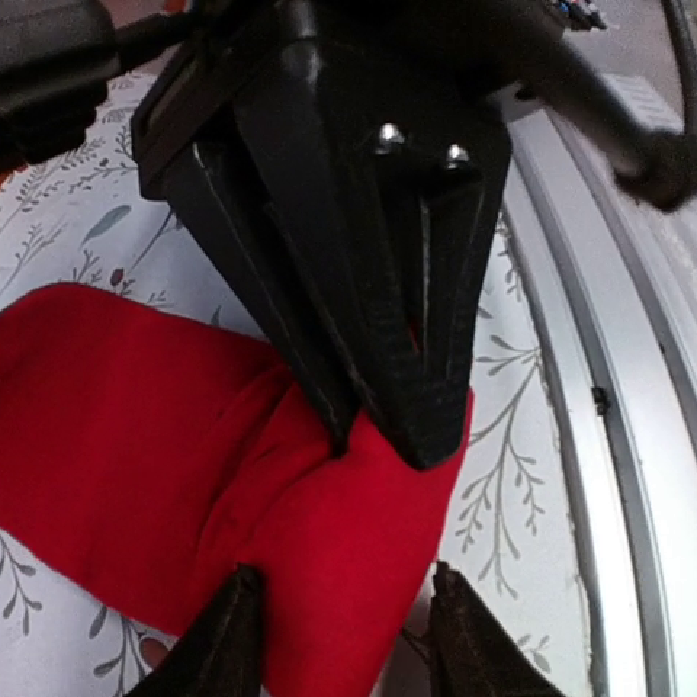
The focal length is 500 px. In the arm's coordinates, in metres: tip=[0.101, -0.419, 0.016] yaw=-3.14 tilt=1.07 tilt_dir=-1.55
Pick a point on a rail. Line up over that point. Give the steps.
Rail: at (641, 436)
Going straight down, the gripper lands at: (347, 591)
Error right in the image: about 0.082 m
Error up in the image: about 0.036 m
Image right, in the arm's axes = (cos(yaw), sin(yaw)) = (cos(-3.14), sin(-3.14)) = (-1.000, -0.002)
Image up, in the arm's axes = (-sin(yaw), cos(yaw)) = (0.002, -1.000)
Move = error right * image right + error up * image up = 0.082 * (-1.000, -0.002) + 0.036 * (0.002, -1.000) = (-0.082, -0.036) m
Target = tip + move = (0.101, -0.419) + (-0.082, -0.036) = (0.019, -0.455) m
Length of the move = sqrt((-0.082)^2 + (-0.036)^2) = 0.090 m
Lined up already (within 0.02 m)? 0.090 >= 0.02, so no
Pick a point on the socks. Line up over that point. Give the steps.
Socks: at (147, 465)
Going straight down, the gripper lands at: (347, 591)
Error right in the image: about -0.053 m
Error up in the image: about 0.031 m
Image right, in the arm's axes = (cos(yaw), sin(yaw)) = (cos(-3.14), sin(-3.14)) = (-1.000, -0.002)
Image up, in the arm's axes = (-sin(yaw), cos(yaw)) = (0.002, -1.000)
Move = error right * image right + error up * image up = -0.053 * (-1.000, -0.002) + 0.031 * (0.002, -1.000) = (0.053, -0.031) m
Target = tip + move = (0.101, -0.419) + (0.053, -0.031) = (0.154, -0.450) m
Length of the move = sqrt(0.053^2 + (-0.031)^2) = 0.061 m
Lined up already (within 0.02 m)? 0.061 >= 0.02, so no
